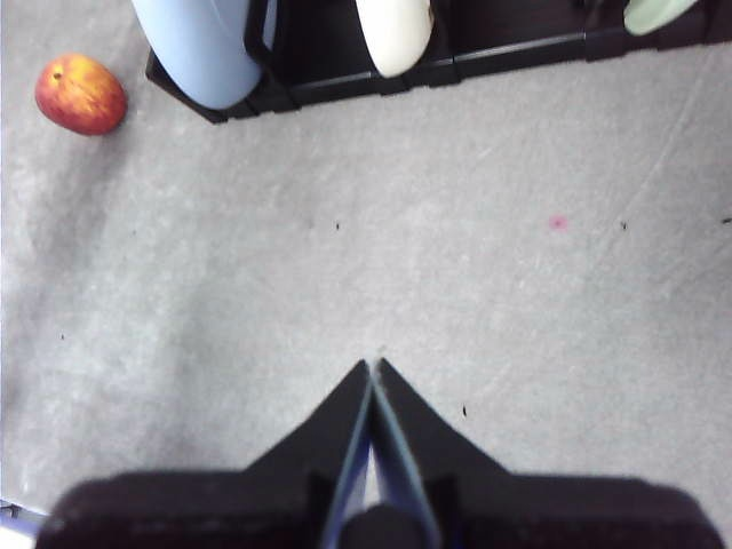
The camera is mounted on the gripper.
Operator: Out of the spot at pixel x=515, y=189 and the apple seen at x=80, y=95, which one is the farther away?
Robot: The apple seen at x=80, y=95
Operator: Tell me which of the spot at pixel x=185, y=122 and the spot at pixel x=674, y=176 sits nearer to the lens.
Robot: The spot at pixel x=674, y=176
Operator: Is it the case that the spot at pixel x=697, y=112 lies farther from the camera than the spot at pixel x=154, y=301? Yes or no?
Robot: No
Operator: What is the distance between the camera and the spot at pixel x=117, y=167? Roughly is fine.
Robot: 52 centimeters
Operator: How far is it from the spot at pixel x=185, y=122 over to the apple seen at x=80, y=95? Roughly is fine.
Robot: 10 centimeters
